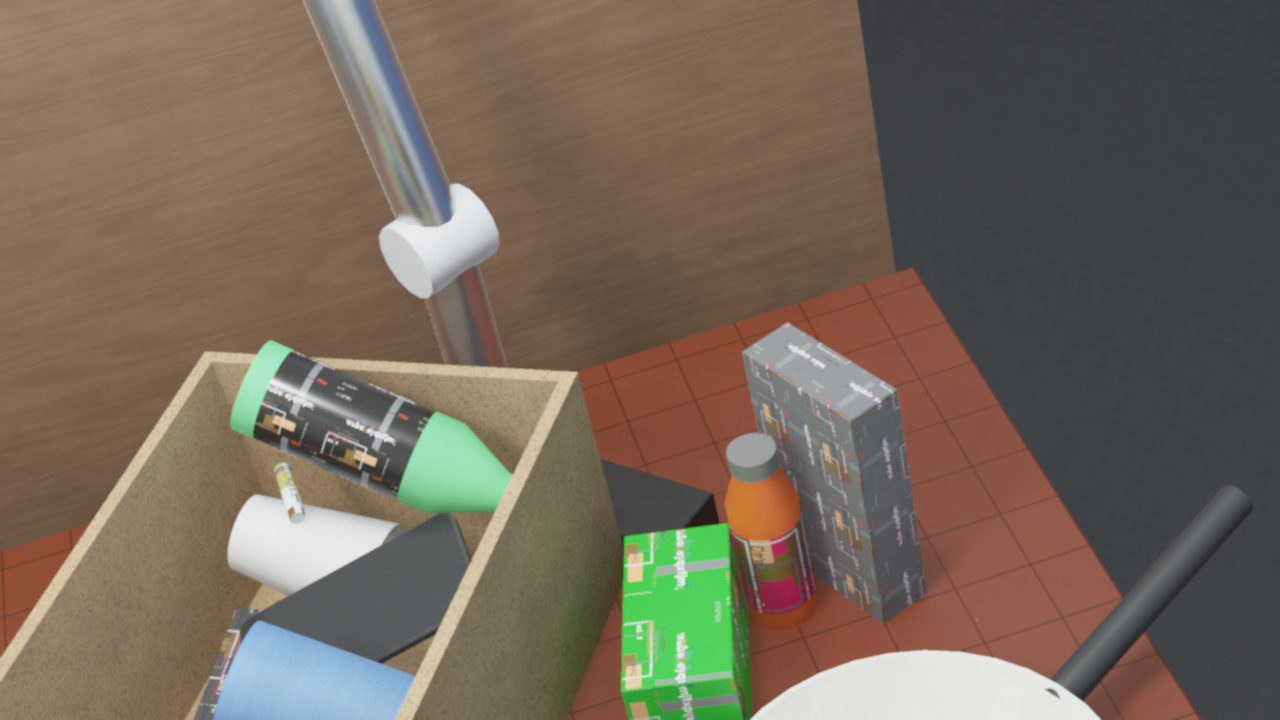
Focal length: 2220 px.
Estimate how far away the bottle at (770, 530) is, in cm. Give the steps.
Real span ~ 4.4 cm
Edges: (732, 539), (802, 524)
Span in the image = sqrt((802 - 732)**2 + (539 - 524)**2) = 72 px
Distance from the camera = focal length * real span / span in the image = 2220 * 4.4 / 72 = 135.7 cm
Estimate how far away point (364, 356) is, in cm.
169.2
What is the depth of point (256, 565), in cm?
138.8
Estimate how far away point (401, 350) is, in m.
1.697
